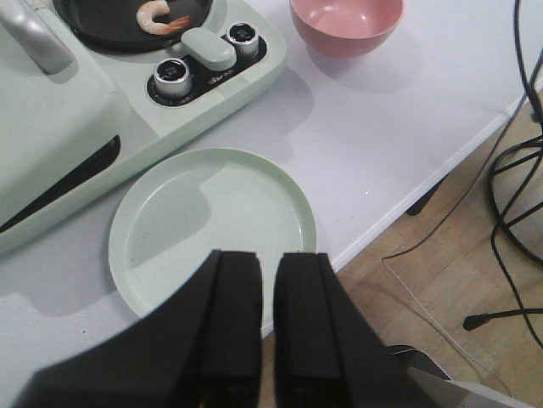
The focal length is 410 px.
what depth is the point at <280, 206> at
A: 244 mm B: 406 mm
B: 406 mm
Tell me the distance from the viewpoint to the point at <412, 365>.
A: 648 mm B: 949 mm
B: 949 mm
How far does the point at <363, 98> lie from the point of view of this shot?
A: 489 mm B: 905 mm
A: 489 mm
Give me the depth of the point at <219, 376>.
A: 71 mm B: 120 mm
A: 71 mm
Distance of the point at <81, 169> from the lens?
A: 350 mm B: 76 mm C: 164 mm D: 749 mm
A: 350 mm
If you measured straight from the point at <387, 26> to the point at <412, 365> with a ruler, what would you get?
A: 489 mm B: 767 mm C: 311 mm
B: 767 mm
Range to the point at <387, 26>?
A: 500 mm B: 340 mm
A: 500 mm
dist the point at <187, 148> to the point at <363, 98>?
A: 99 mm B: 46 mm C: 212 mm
C: 212 mm
